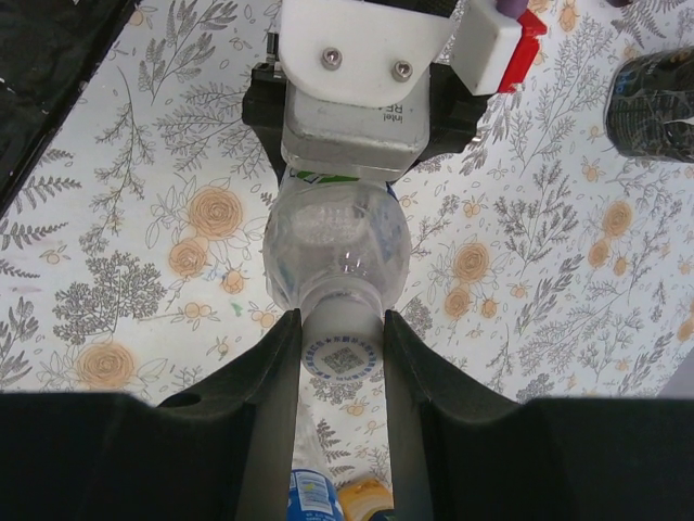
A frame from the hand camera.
Which is closer: point 313,67, point 115,252?
(1) point 313,67
(2) point 115,252
(1) point 313,67
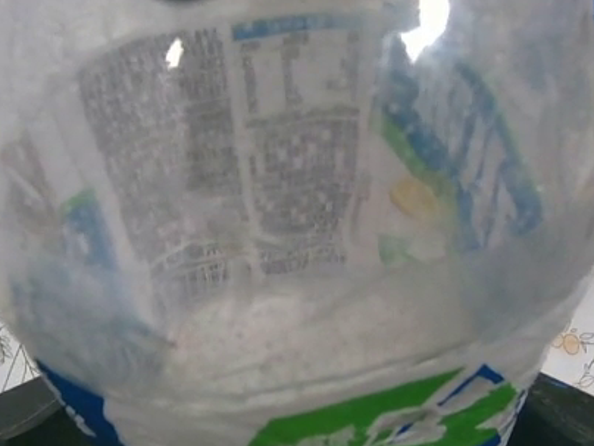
Which is closer: point 47,418, point 588,364?
(1) point 47,418
(2) point 588,364
(1) point 47,418
